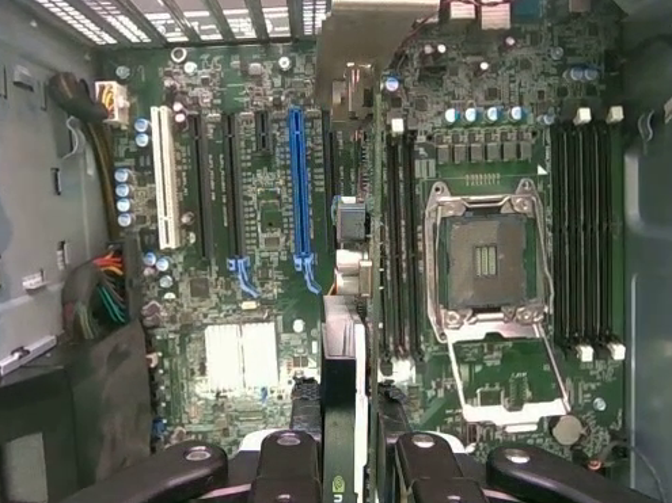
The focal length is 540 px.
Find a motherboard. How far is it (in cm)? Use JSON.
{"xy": [482, 163], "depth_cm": 33.6}
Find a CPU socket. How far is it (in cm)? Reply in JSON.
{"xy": [486, 251], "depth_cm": 33.9}
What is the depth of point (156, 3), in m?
0.259
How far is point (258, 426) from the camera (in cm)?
34.7
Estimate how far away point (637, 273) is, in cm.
33.3
